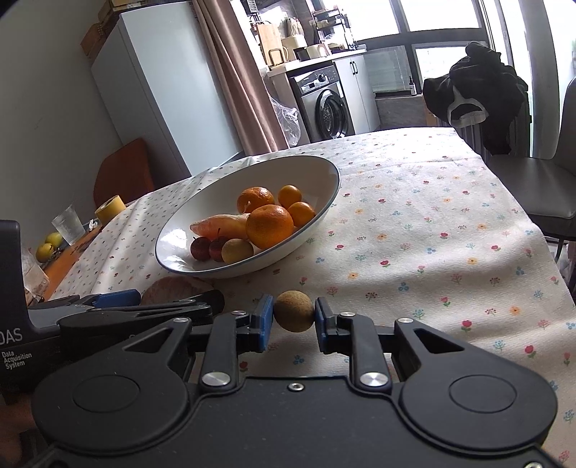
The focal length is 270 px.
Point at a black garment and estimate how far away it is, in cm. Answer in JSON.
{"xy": [478, 77], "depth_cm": 67.8}
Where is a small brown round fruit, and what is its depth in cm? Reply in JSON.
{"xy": [292, 306], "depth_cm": 12.4}
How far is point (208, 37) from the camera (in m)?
0.926
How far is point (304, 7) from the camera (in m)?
1.981
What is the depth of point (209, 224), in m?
0.251
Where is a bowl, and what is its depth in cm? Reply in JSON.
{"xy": [316, 178], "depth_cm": 28.2}
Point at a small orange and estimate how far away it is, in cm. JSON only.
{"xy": [269, 225], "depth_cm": 21.9}
